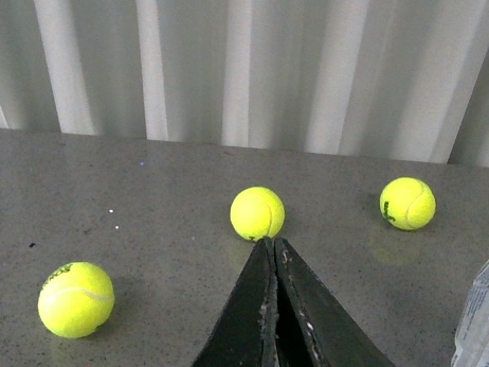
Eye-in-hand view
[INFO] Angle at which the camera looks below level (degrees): 33 degrees
